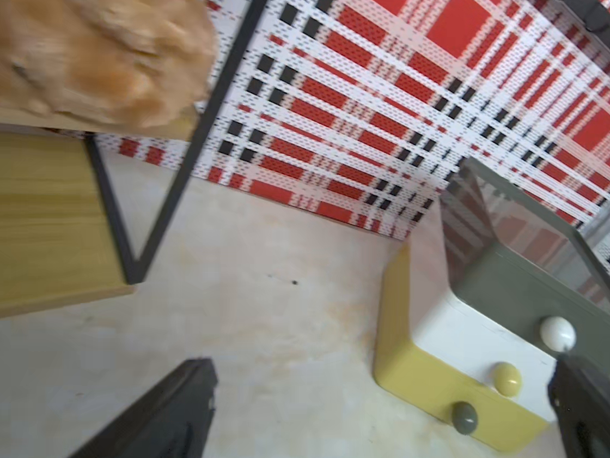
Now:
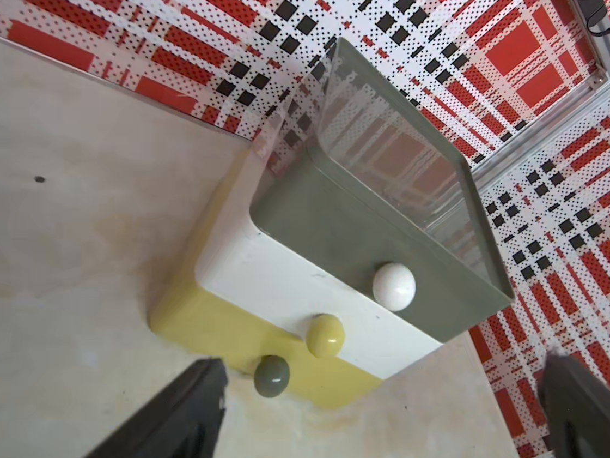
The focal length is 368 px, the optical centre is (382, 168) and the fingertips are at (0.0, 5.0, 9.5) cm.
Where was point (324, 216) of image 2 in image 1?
[502, 285]
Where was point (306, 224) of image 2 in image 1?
[490, 292]
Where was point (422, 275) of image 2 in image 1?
[576, 323]
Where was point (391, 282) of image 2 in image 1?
[556, 330]
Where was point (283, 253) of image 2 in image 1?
[474, 315]
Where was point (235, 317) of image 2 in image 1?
[438, 369]
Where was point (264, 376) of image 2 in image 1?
[460, 417]
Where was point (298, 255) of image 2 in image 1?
[484, 316]
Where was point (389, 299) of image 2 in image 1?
[557, 342]
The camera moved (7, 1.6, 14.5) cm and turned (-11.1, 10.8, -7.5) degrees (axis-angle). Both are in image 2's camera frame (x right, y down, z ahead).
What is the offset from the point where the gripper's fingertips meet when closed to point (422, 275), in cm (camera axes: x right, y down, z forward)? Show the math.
In image 1: (576, 323)
Lens distortion: small
With the camera's turn undone = (576, 323) rotated by (11.1, -10.8, 7.5) degrees = (472, 253)
Parallax in x = 472 - 422 = 50 px
Pixels from centre = 472 - 382 = 90 px
Depth = (focal length × move right - pixels from centre × move ahead) / parallax = (368 × 7 - 90 × 14.5) / 50 = (2576 - 1305) / 50 = 1271 / 50 = 25.4 cm
Right of the camera ≈ 2.8 cm
Down from the camera ≈ 6.8 cm
From the fingertips = (right, down, depth) - fingertips = (2.8, 6.8, 25.4) - (0.0, 5.0, 9.5) = (2.8, 1.8, 15.9) cm
Between the fingers? no
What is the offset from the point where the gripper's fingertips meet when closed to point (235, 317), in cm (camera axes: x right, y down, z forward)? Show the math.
In image 1: (438, 369)
Lens distortion: small
With the camera's turn undone = (438, 369) rotated by (11.1, -10.8, 7.5) degrees = (347, 284)
Parallax in x = 347 - 235 = 112 px
Pixels from centre = 347 - 382 = -35 px
Depth = (focal length × move right - pixels from centre × move ahead) / parallax = (368 × 7 - (-35) × 14.5) / 112 = (2576 - (-507.5)) / 112 = 3083.5 / 112 = 27.5 cm
Right of the camera ≈ -11.0 cm
Down from the camera ≈ 10.5 cm
From the fingertips = (right, down, depth) - fingertips = (-11.0, 10.5, 27.5) - (0.0, 5.0, 9.5) = (-11.0, 5.5, 18.0) cm
Between the fingers? no
